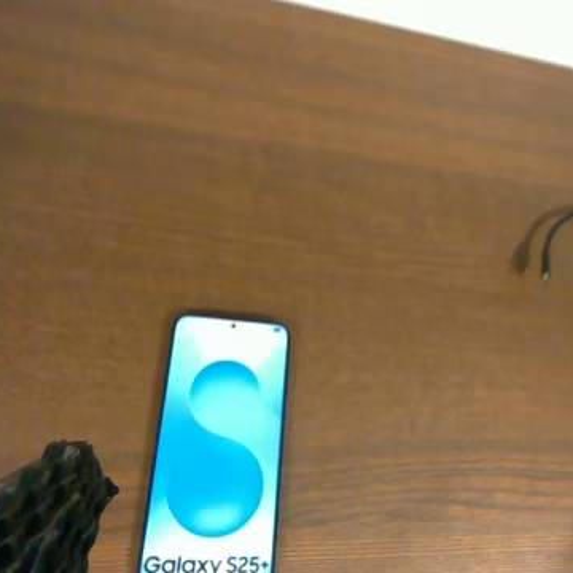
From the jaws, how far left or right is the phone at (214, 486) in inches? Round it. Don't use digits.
left by three inches
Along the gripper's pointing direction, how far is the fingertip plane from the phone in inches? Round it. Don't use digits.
six inches
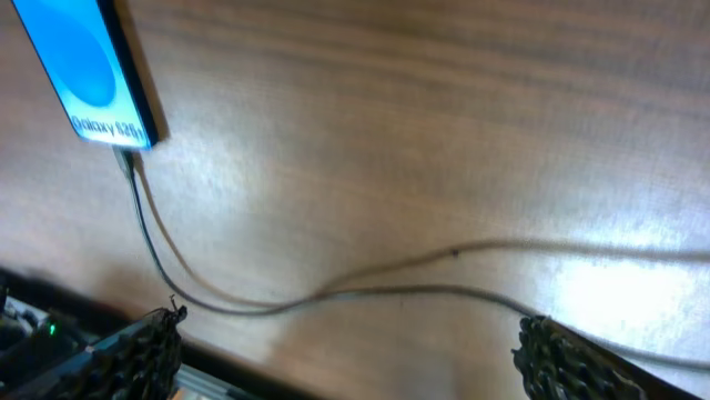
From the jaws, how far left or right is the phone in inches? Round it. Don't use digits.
left by six inches
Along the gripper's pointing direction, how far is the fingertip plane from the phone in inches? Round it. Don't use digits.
six inches
